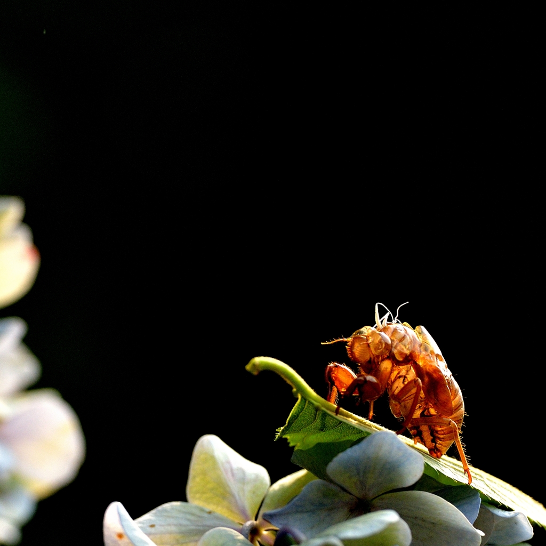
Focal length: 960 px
distance camera the white petal near (225, 480)
(Unit: m) No need to be exact.
~0.18m
In this image, is the brown insect shell near (436, 380) over 0.3m away from the camera?
No
Estimate the distance between the camera and the blue-tinged petal near (376, 466). (Unit: m) No need to be exact.
~0.17m
Give me the range from the camera to point (18, 425). (Unit: m) No need to be exact.
~0.10m
So how far away from us is point (7, 278) in this picture (m)? No need to be exact.
~0.11m
